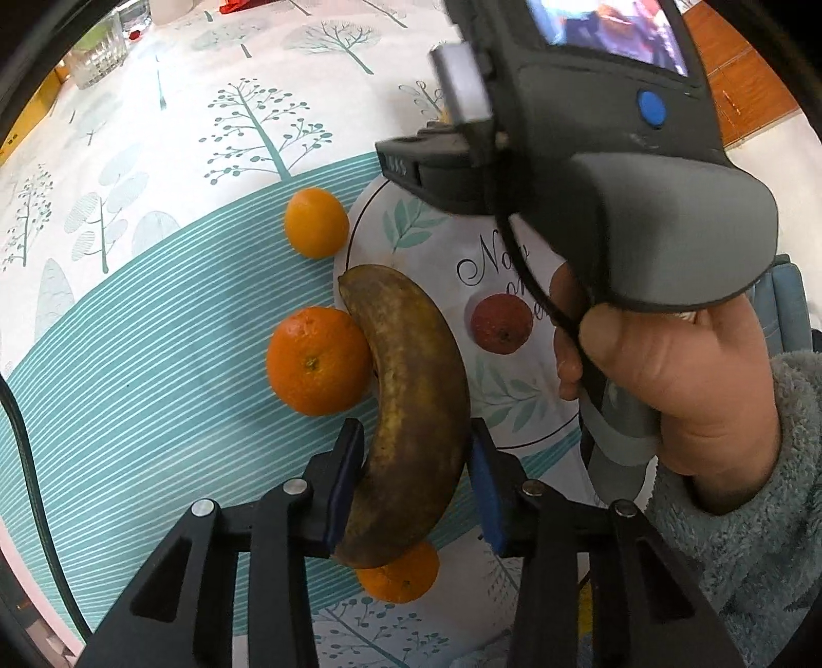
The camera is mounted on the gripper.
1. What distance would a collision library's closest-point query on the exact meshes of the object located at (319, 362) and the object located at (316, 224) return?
about 3.0 cm
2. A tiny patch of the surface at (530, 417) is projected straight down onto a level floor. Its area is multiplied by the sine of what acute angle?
about 90 deg
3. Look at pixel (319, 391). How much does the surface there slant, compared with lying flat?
about 29 deg
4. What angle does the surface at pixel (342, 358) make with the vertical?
about 76 deg
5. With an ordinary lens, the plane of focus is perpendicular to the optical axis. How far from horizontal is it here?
about 18 deg
